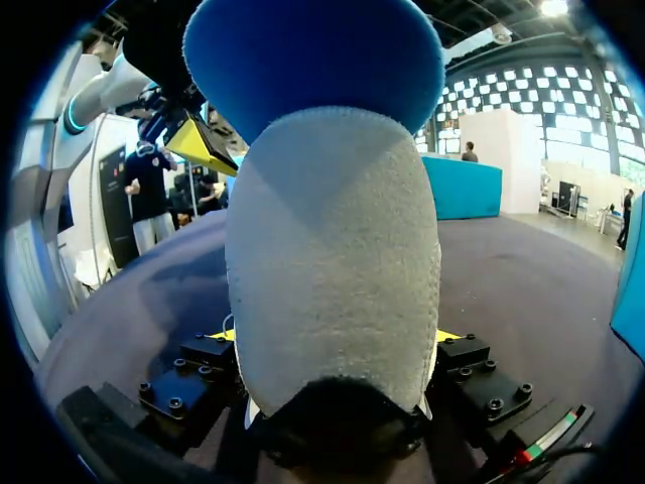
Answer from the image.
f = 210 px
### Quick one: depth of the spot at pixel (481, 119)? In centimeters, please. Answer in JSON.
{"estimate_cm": 352.0}

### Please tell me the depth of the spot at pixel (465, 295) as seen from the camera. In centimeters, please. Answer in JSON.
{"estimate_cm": 17.1}

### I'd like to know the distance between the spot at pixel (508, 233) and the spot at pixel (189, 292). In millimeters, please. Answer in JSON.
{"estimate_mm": 545}

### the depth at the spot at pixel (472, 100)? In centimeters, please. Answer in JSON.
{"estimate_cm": 363.3}

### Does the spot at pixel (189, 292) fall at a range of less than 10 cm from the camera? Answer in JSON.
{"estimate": false}

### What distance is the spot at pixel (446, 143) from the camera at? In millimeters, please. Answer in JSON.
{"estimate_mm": 4789}

